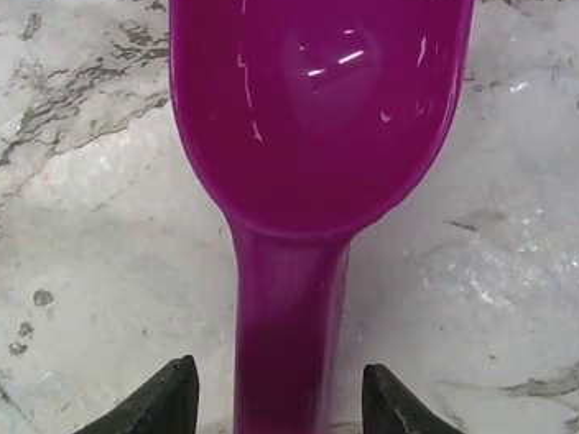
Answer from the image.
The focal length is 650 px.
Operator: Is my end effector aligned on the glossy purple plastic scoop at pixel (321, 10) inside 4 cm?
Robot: Nope
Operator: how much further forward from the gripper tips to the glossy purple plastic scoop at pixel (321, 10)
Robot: About 0.031 m.
